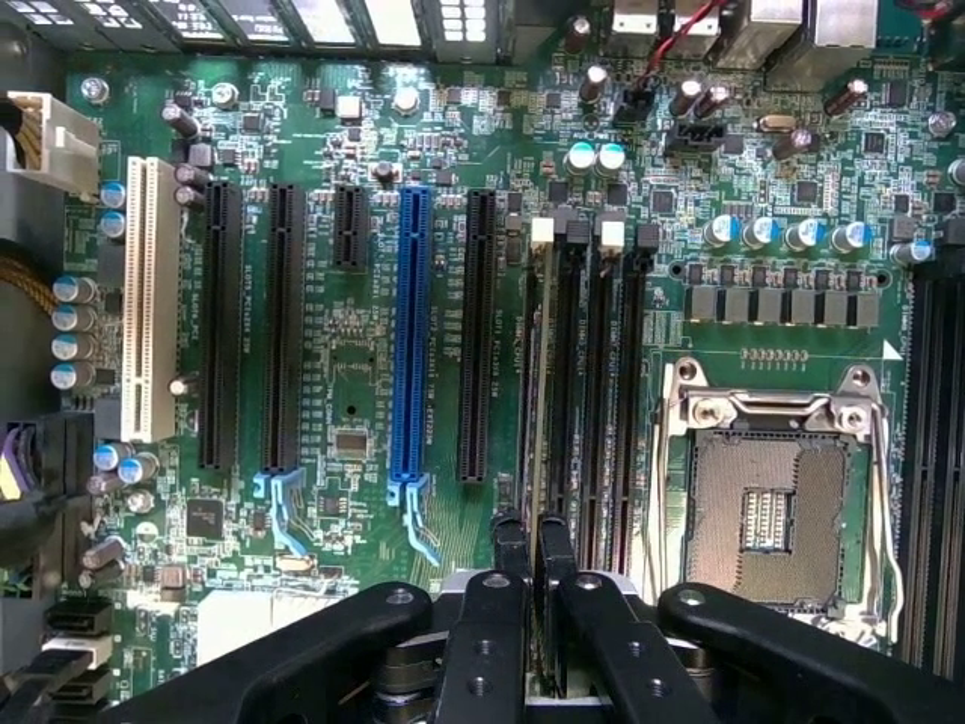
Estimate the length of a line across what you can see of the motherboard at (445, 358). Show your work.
Actual span ≈ 27.2 cm
Edge pixels: (55, 378), (910, 335)
Span in pixels = √((910 - 55)² + (378 - 335)²) = 856 px
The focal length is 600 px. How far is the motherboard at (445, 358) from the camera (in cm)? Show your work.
Distance = focal length × actual span / span in pixels = 600 × 27.2 / 856 = 19.1 cm
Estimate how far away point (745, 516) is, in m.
0.189
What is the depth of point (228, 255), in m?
0.184
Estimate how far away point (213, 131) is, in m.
0.189
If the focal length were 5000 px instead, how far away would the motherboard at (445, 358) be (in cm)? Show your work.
Distance = focal length × actual span / span in pixels = 5000 × 27.2 / 856 = 158.9 cm
